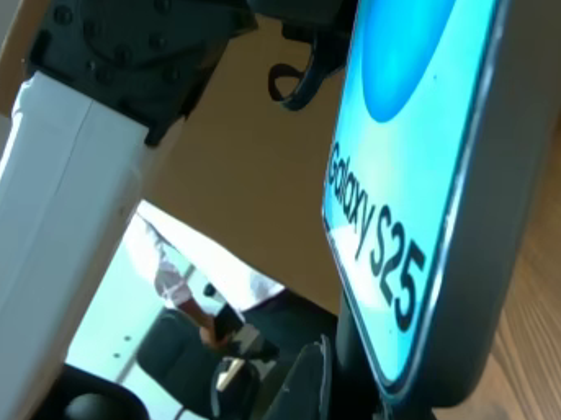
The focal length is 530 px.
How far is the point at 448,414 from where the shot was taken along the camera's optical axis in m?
0.64

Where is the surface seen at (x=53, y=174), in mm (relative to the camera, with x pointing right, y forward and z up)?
(-93, 234, 16)

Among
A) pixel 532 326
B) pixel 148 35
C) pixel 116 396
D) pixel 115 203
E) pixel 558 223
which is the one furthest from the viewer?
pixel 558 223

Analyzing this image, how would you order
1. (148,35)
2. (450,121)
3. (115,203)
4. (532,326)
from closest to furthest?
(450,121), (148,35), (115,203), (532,326)

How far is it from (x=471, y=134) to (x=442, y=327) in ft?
0.06

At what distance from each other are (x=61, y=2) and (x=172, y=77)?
0.155ft

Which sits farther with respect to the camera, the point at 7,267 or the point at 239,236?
the point at 239,236

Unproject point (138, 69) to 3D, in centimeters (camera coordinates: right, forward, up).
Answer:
(-5.5, 21.3, 5.5)

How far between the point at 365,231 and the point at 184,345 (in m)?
2.82

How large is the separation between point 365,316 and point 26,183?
0.21 m

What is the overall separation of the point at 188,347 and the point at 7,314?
258.6 centimetres

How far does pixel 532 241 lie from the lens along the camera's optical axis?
65.9cm

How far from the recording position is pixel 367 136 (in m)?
0.07

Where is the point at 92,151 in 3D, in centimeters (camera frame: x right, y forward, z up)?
(-7.7, 23.1, 2.5)

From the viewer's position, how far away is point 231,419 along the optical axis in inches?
104.76

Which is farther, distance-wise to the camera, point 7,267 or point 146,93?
point 7,267

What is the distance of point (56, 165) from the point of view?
0.765 feet

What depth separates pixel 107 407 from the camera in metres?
0.32

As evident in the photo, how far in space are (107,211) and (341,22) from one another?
0.16m

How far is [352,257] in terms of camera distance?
0.07m

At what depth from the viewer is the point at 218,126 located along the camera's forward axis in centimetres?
75.3

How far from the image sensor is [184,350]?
2.77m

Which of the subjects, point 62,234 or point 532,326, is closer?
point 62,234
